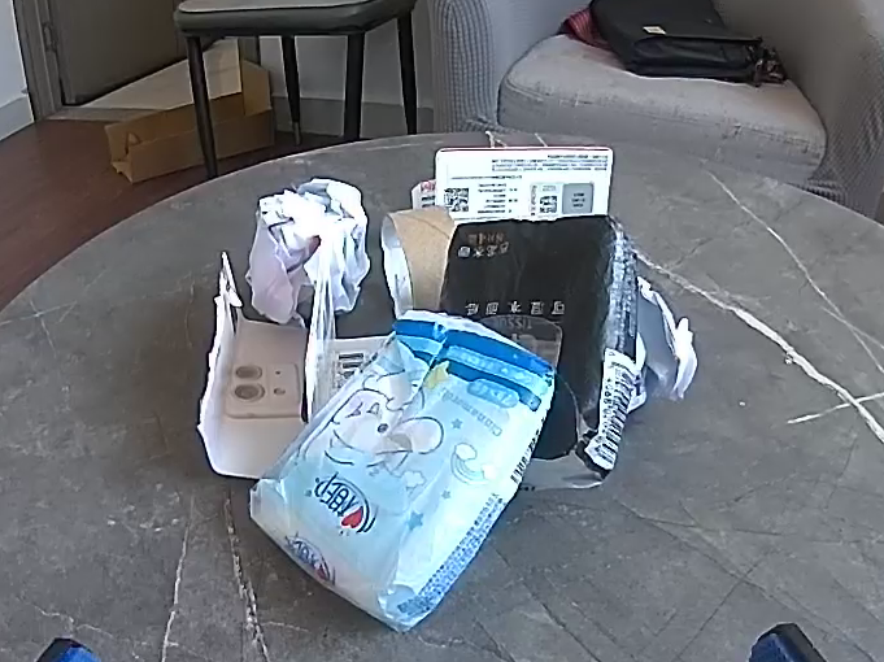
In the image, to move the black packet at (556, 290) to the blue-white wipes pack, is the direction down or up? down
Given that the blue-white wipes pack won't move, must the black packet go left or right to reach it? left
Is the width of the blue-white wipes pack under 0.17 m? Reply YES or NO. YES
